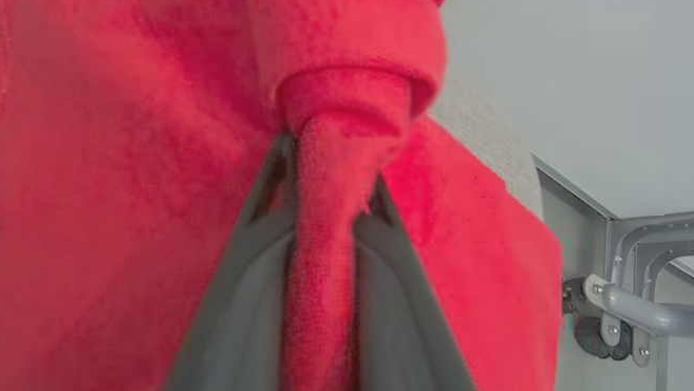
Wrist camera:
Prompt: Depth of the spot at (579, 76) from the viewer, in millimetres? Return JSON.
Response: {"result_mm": 686}

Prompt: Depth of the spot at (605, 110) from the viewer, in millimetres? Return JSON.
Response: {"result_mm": 740}

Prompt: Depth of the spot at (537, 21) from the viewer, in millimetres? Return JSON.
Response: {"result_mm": 613}

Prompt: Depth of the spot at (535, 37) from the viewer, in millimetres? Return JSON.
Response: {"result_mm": 641}

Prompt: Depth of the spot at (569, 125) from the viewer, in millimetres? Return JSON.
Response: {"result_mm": 788}

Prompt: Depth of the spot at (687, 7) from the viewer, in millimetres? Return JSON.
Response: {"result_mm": 546}

